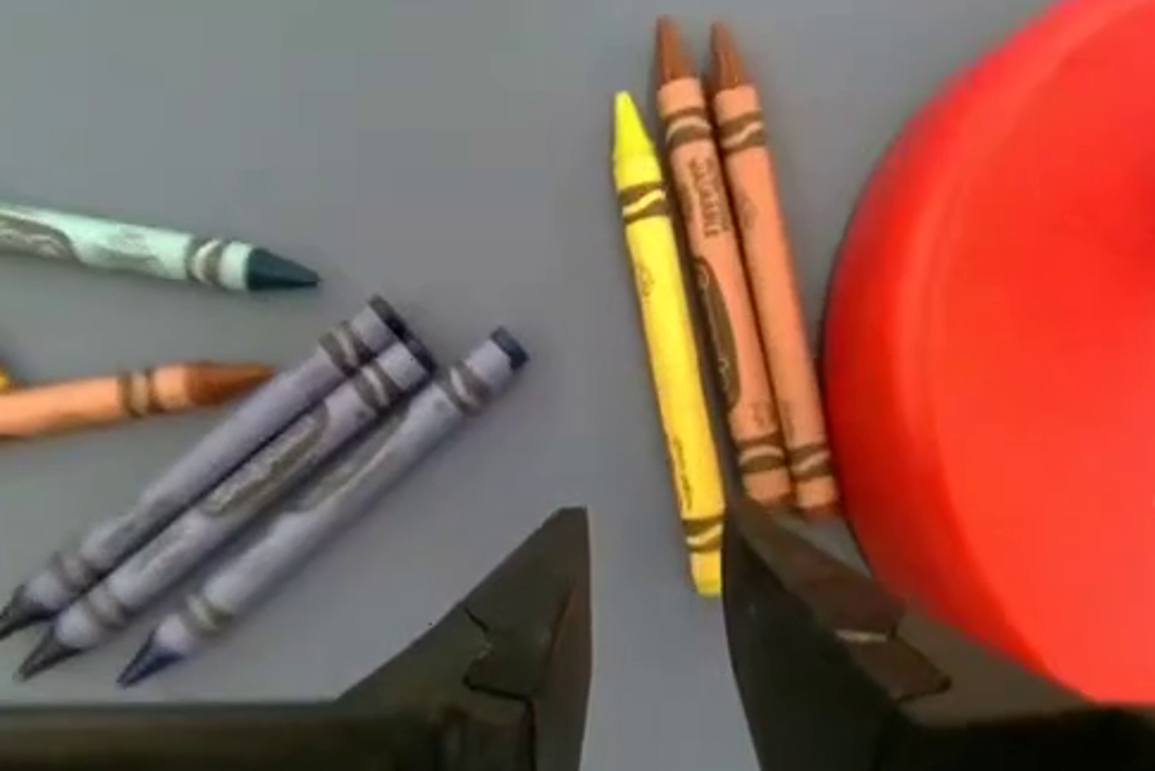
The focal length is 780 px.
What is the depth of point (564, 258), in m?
0.14
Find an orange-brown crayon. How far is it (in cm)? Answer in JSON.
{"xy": [99, 402], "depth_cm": 13.4}
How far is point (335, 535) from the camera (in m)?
0.14
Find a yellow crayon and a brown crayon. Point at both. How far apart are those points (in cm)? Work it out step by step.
Yellow crayon: at (635, 163), depth ≈ 13.8 cm
Brown crayon: at (736, 99), depth ≈ 13.8 cm
Difference in the image plane ≈ 2.1 cm
Depth difference = 13.8 − 13.8 = 0.0 cm
Distance = √(difference in the image plane² + depth difference²) = √(2.1² + 0.0²) = 2.1 cm
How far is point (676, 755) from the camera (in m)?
0.14
